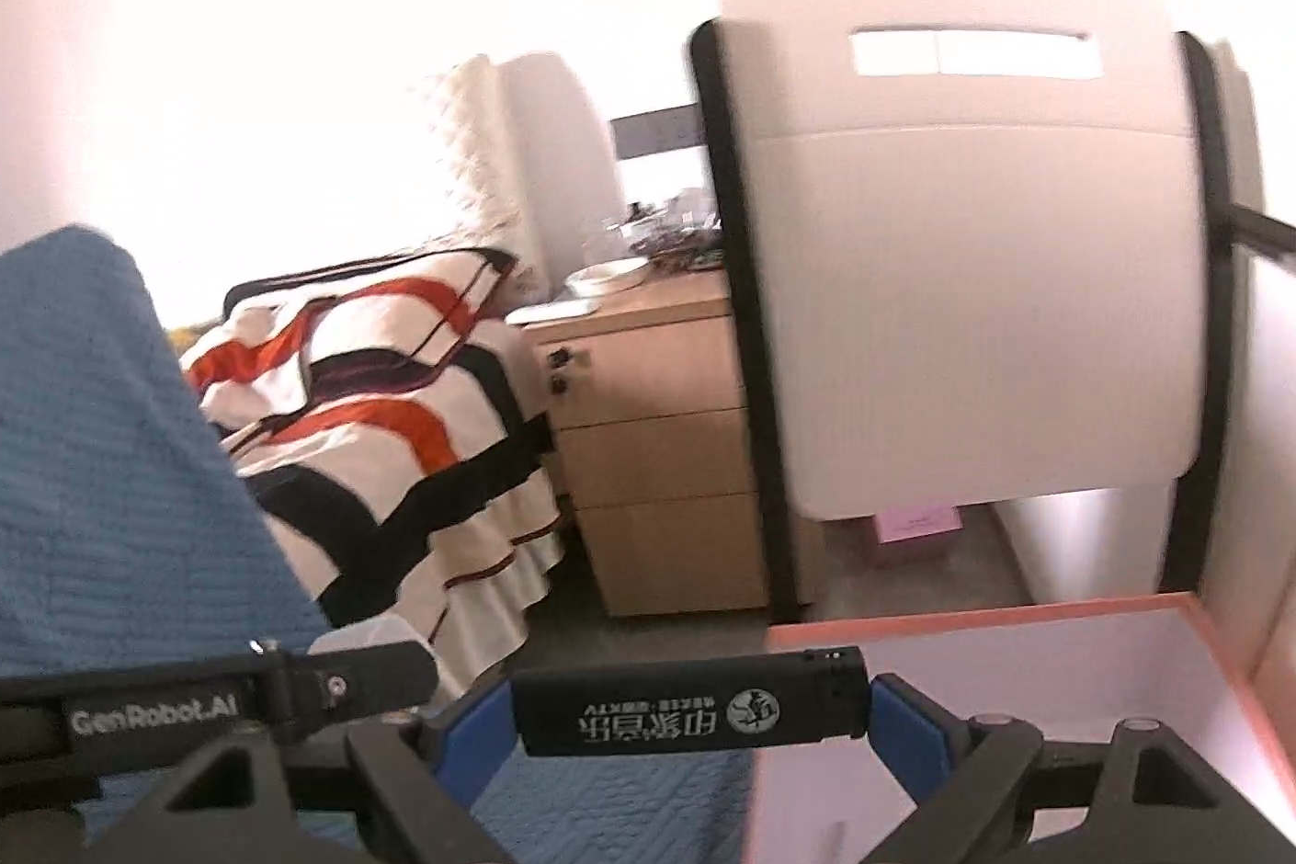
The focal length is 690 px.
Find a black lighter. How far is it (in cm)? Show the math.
Pixel: (691, 704)
Edges: (514, 720), (871, 692)
Size in pixels = √((871 - 514)² + (720 - 692)²) = 358 px
Real size ≈ 6.7 cm
Depth = focal length × real size / size in pixels = 690 × 6.7 / 358 = 12.9 cm
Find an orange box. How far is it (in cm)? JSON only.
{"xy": [1247, 699], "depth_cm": 29.1}
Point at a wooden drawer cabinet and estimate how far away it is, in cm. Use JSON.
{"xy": [661, 470], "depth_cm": 107.1}
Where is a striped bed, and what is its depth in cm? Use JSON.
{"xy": [376, 396], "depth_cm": 86.0}
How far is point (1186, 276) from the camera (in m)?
0.333
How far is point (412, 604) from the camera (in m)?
0.722
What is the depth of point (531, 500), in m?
1.026
